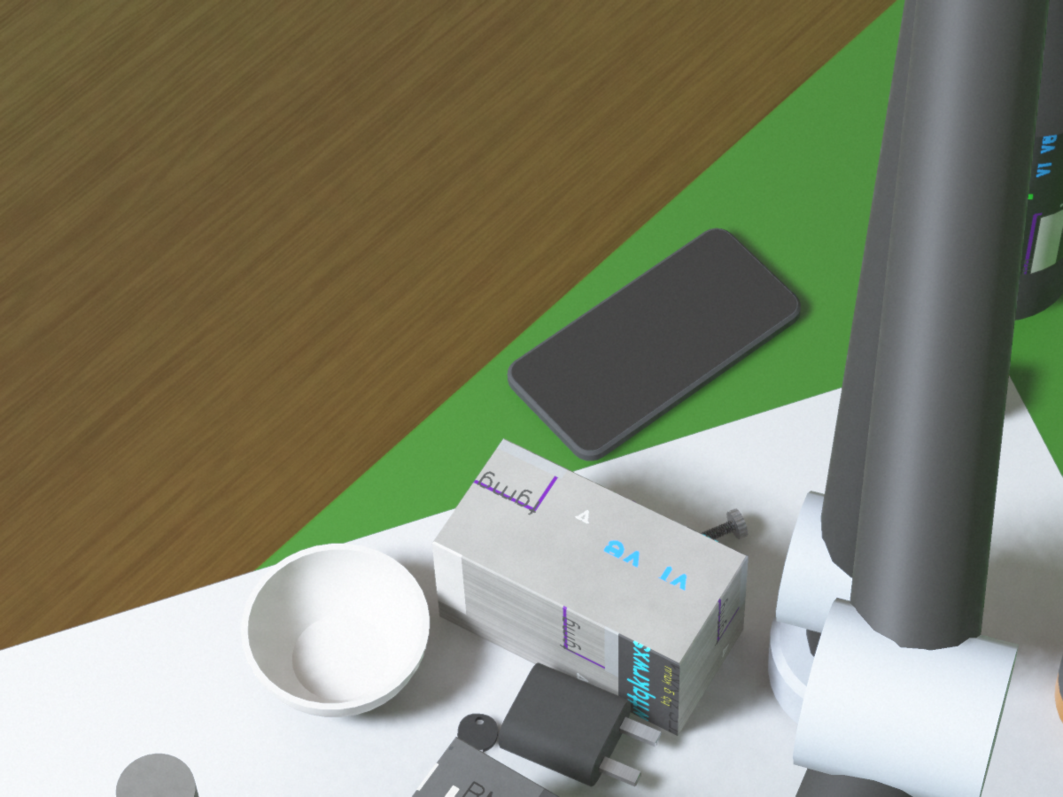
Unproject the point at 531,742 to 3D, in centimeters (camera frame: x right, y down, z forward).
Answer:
(0.0, 15.6, 141.1)

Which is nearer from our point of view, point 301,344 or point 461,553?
point 461,553

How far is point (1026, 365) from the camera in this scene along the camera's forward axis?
60.59 inches

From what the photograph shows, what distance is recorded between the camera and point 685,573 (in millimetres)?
1399

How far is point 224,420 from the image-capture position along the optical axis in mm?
2103

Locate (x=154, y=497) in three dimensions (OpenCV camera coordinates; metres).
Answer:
(-0.253, 0.066, 2.093)

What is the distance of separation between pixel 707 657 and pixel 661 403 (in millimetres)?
157

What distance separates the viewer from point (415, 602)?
1.442m

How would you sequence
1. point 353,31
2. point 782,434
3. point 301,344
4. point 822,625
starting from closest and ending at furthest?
point 822,625 → point 782,434 → point 353,31 → point 301,344

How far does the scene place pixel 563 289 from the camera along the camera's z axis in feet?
7.848

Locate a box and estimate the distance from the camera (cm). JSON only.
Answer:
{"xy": [590, 584], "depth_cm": 139.7}

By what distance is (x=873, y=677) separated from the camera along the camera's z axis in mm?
1050

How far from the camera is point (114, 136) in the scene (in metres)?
1.799

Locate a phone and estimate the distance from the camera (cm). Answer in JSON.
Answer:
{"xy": [653, 344], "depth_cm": 154.1}

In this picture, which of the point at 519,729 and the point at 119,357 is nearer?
the point at 519,729

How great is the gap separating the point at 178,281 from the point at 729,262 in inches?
19.62

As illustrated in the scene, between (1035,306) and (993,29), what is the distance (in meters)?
0.496

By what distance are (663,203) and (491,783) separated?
114.5 cm

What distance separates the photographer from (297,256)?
204.5cm
